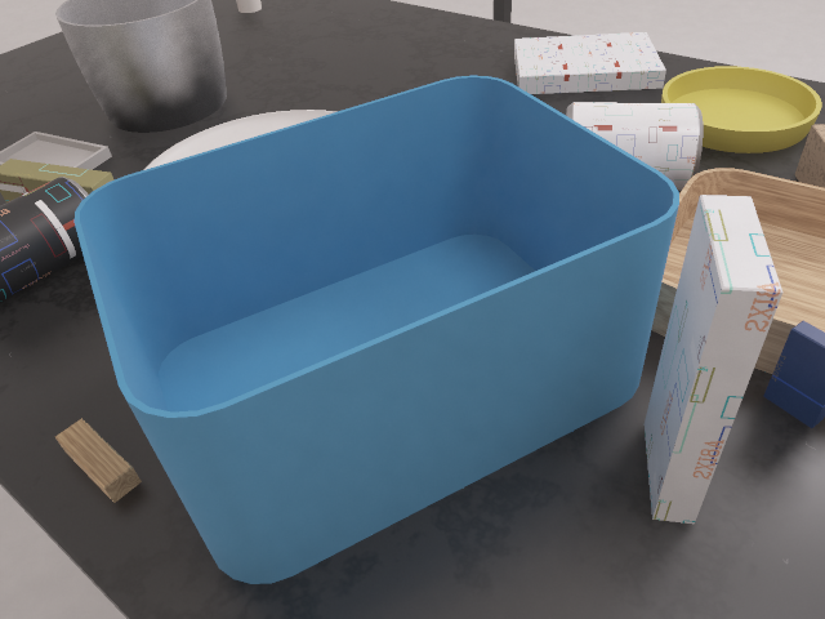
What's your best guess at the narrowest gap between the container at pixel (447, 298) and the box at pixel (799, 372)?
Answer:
Around 0.075 m.
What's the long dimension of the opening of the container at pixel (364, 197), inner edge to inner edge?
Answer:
Around 0.291 m.
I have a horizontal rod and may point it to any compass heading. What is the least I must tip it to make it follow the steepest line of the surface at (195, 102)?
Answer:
Around 81°.
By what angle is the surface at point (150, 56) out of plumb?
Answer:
Around 2°.
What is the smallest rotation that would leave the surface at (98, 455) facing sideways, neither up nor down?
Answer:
Around 90°.
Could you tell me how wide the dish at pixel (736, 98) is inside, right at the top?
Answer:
Around 0.138 m.
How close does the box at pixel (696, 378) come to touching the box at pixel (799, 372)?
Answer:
Around 0.061 m.
